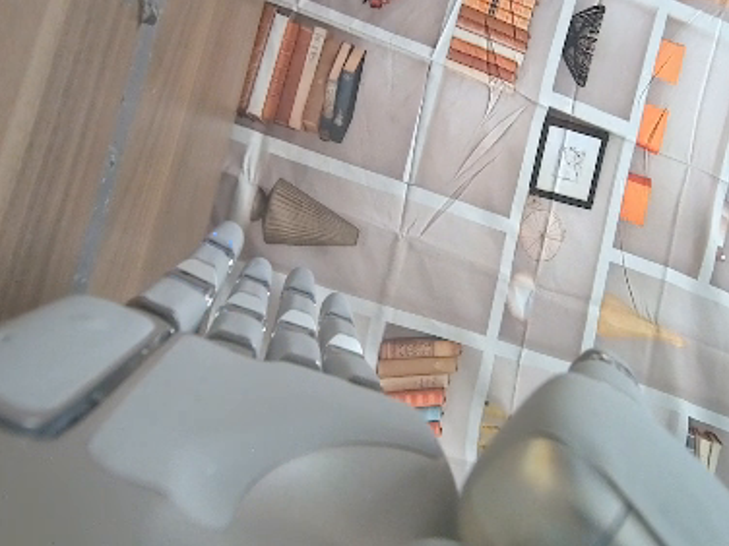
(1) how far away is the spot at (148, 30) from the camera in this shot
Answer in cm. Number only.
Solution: 24.5
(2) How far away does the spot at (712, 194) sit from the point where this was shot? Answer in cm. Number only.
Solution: 62.9
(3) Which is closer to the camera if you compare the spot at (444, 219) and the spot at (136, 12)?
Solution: spot at (136, 12)
